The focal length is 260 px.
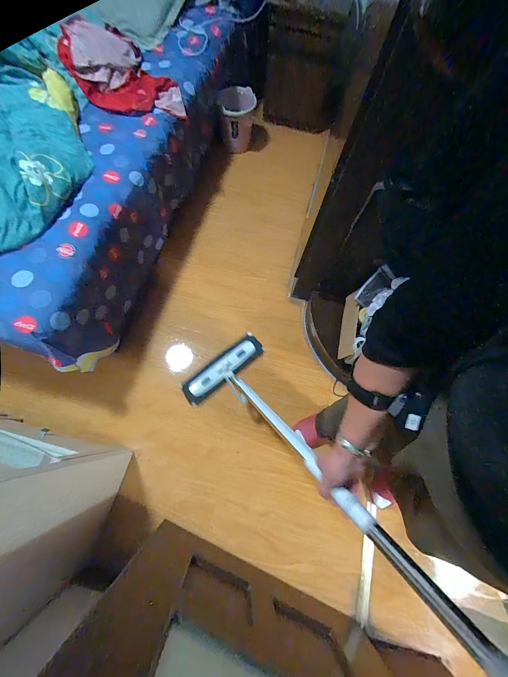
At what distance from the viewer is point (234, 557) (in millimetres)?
937

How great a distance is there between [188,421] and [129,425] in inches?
9.73

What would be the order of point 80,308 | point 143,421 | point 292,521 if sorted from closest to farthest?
point 80,308
point 292,521
point 143,421

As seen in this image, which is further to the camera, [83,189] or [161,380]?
[161,380]

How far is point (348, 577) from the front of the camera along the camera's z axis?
3.073 ft

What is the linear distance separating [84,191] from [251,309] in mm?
782

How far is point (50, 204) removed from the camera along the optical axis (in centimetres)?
81.0

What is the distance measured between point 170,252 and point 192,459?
3.087ft

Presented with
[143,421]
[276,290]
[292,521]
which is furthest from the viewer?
[276,290]

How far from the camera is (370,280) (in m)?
0.986

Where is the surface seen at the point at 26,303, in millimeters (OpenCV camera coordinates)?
(-669, -102, 760)

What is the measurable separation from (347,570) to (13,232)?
159.4 centimetres

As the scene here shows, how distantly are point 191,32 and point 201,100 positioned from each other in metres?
0.290

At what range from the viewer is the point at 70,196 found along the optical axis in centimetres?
85.3

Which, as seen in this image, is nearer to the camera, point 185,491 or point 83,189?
point 83,189

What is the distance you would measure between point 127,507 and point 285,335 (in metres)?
0.955

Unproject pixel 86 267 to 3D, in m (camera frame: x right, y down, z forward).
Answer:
(-0.563, -0.238, 0.867)

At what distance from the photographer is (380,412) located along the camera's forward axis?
1.212 feet

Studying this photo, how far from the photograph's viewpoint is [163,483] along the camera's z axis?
3.396ft

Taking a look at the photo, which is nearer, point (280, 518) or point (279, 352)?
point (280, 518)

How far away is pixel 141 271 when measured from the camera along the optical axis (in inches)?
43.87

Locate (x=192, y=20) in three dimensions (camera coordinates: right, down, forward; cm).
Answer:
(-26.0, -135.1, 109.9)

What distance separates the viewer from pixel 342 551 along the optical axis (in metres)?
0.966
